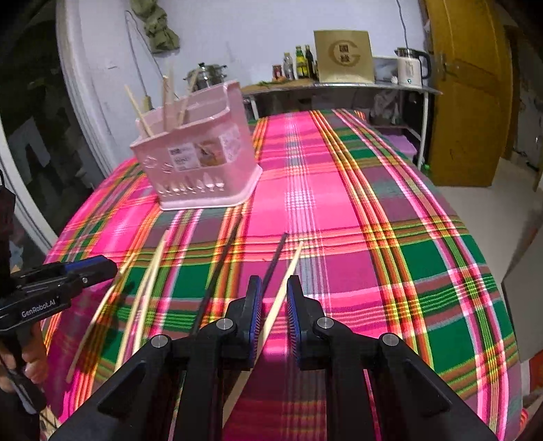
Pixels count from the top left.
The gold box near 342,56 and the spot at pixel 399,134 differ in depth, and the closer of them is the gold box near 342,56.
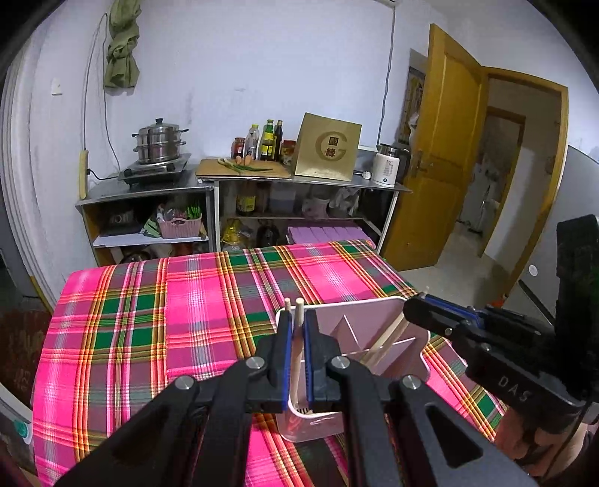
The spot at pixel 281,101 and the holder near 387,315 differ in depth, and the closer of them is the holder near 387,315.
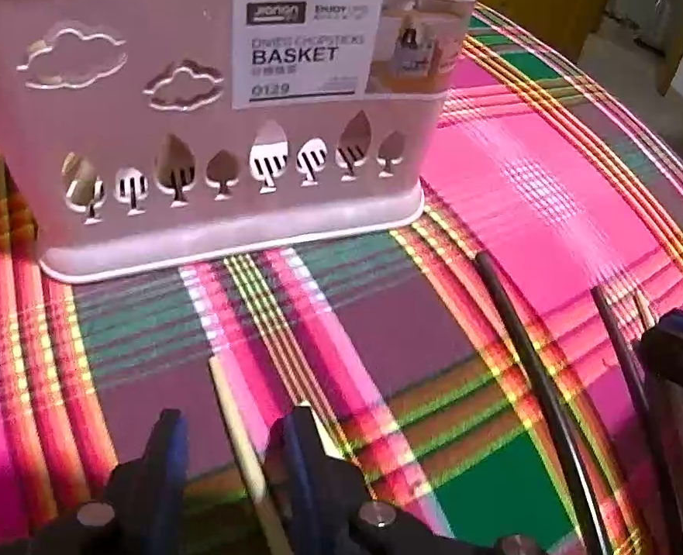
The pale chopstick near 247,456 and the spot at pixel 60,27 differ in depth, and the closer of them is the spot at pixel 60,27.
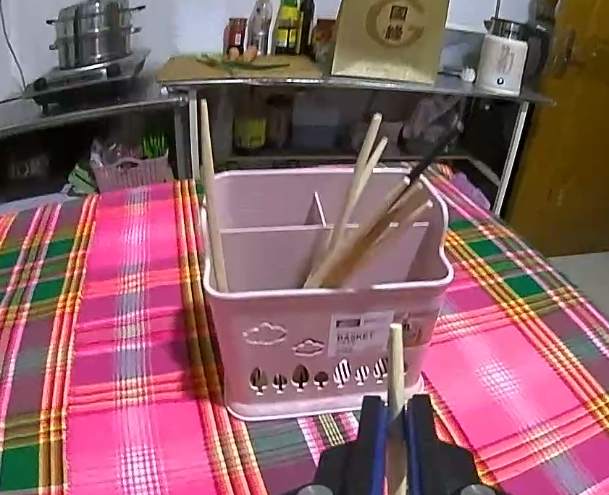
The spot at pixel 179,246 and the spot at pixel 335,93 differ in depth, and the closer of them is the spot at pixel 179,246.
